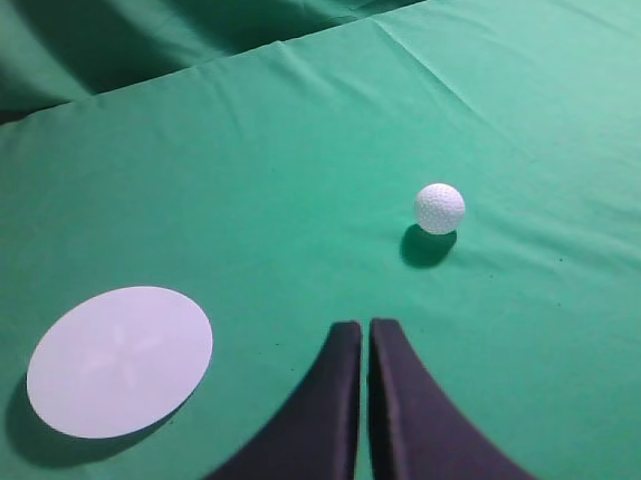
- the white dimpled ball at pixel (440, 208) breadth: 3.7 centimetres
